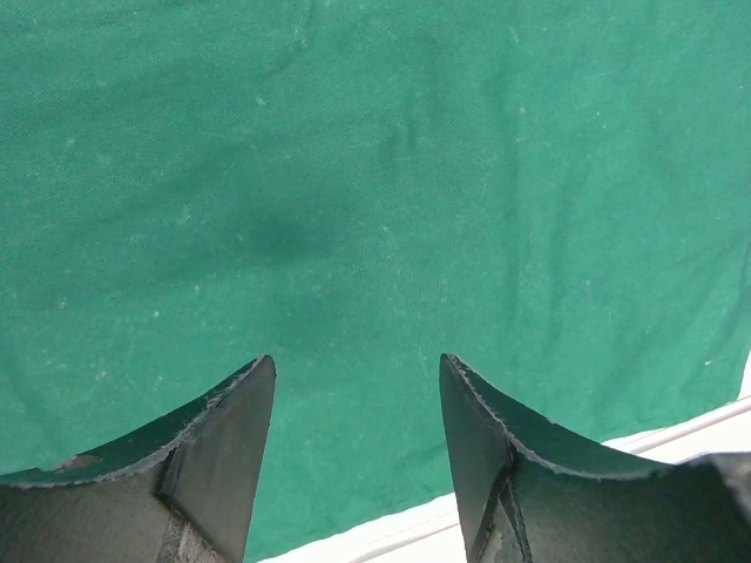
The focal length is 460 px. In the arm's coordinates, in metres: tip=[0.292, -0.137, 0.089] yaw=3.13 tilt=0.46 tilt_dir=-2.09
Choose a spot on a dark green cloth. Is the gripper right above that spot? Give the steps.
Dark green cloth: at (356, 190)
Where the gripper would land: (326, 271)
Gap right in the picture ≈ 0.015 m
Gap up in the picture ≈ 0.037 m
Picture right, in the arm's axes = (cos(yaw), sin(yaw)) = (cos(3.13), sin(3.13)) = (-1.000, 0.012)
Picture up, in the arm's axes = (-sin(yaw), cos(yaw)) = (-0.012, -1.000)
Move = gap right × picture right + gap up × picture up = 0.015 × (-1.000, 0.012) + 0.037 × (-0.012, -1.000) = (-0.015, -0.037) m
New position = tip + move = (0.292, -0.137) + (-0.015, -0.037) = (0.277, -0.174) m
Length of the move = √((-0.015)² + (-0.037)²) = 0.040 m
Lined up (within 0.02 m)? 0.040 ≥ 0.02, so no
